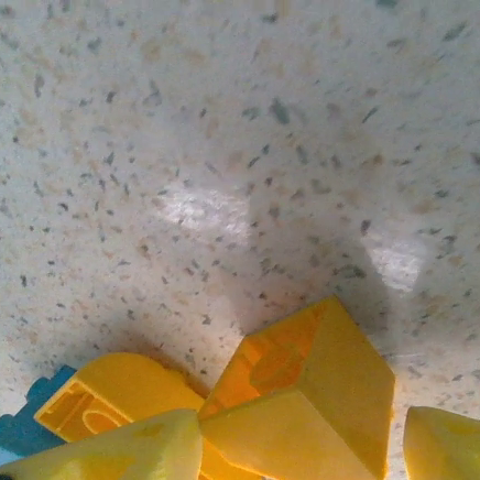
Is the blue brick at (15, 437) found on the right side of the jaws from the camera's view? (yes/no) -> No
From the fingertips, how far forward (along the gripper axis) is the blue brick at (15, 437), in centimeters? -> 2.1 cm
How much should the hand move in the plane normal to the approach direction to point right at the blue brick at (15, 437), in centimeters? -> 8.3 cm left / 2.7 cm down
